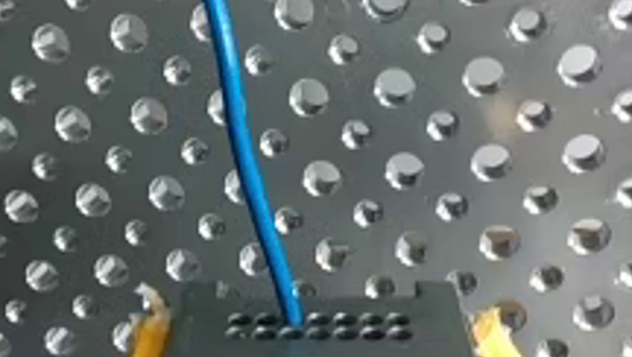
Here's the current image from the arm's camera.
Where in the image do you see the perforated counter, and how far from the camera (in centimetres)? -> (627, 141), 20 cm
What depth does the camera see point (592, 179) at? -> I'd say 20 cm.
